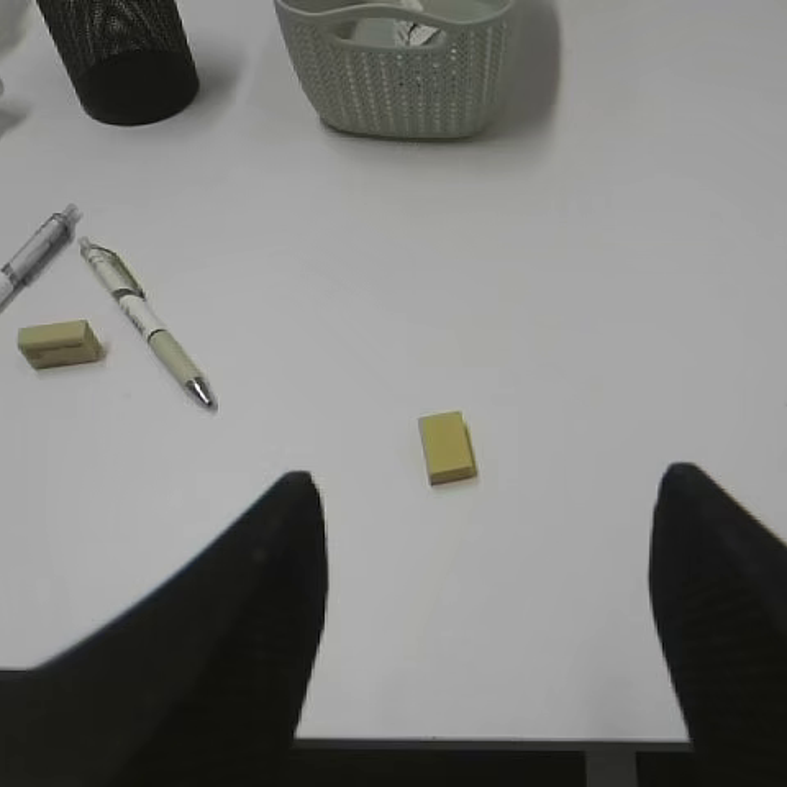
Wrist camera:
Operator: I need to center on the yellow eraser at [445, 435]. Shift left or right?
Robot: left
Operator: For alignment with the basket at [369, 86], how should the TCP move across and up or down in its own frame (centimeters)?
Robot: left by 6.7, then up by 2.3
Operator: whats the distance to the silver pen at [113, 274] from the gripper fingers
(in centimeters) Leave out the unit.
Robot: 38.9
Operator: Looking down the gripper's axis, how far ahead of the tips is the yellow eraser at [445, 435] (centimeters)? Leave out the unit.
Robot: 23.2
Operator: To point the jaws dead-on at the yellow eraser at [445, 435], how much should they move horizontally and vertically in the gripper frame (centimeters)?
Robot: left by 1.9, then down by 11.5
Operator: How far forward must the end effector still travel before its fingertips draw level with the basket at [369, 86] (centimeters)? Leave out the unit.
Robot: 41.5
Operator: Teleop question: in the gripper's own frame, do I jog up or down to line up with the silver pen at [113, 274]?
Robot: down
